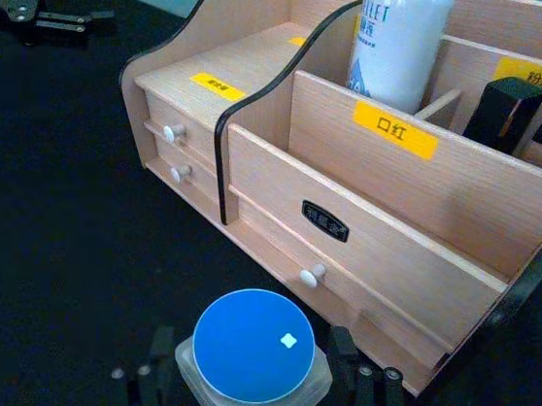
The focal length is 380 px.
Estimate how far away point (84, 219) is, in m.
0.30
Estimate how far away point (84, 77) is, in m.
0.48
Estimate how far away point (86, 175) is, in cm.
34.4
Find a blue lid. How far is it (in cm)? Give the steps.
Location: (254, 344)
Edge pixels: (193, 346), (314, 346)
Size in pixels = 314 - 193 = 121 px
Physical size: about 5.2 cm
Depth = focal length * physical size / size in pixels = 380 * 5.2 / 121 = 16.3 cm
